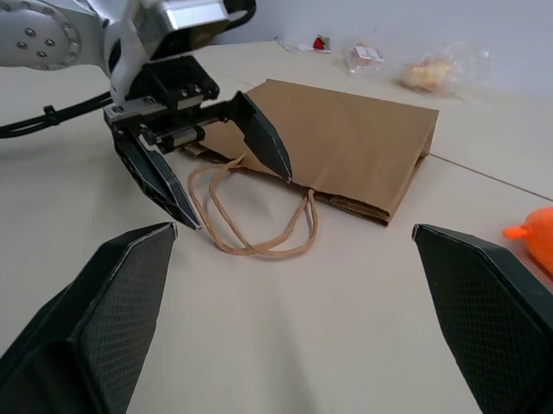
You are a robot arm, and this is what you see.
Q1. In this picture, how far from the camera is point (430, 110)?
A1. 32.4cm

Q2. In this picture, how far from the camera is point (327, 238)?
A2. 24.3cm

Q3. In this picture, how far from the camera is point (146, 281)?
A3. 7.9cm

